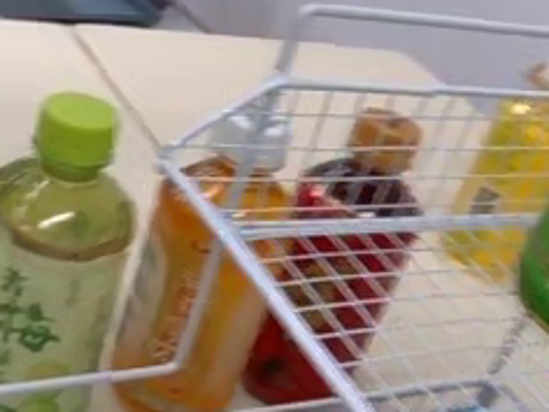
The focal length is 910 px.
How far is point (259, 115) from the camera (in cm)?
28.1
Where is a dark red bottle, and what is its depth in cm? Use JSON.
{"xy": [350, 189], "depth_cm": 41.5}
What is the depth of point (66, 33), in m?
0.778
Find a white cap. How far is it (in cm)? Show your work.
Position in the image: (250, 140)
Endpoints: (243, 165), (262, 110)
Size in the image = sqrt((262 - 243)^2 + (165 - 110)^2) = 58 px
Real size: about 1.9 cm
Distance = focal length * real size / size in the image = 910 * 1.9 / 58 = 29.8 cm
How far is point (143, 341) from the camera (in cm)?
40.3
